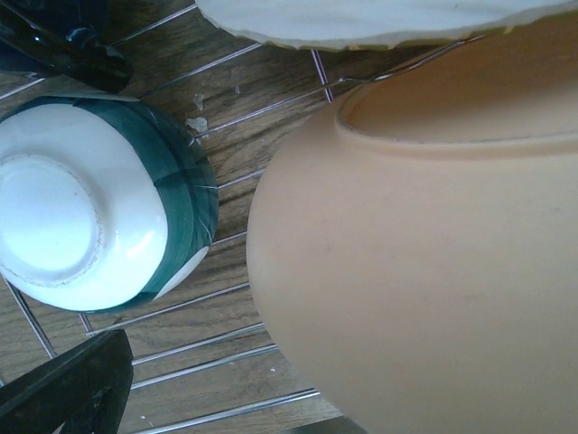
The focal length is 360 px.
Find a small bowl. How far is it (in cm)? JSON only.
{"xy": [82, 218], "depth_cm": 14.7}
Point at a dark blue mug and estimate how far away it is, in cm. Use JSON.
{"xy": [54, 46], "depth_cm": 14.6}
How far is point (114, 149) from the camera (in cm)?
14.6
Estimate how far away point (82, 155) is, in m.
0.14
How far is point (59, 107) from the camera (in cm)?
14.2
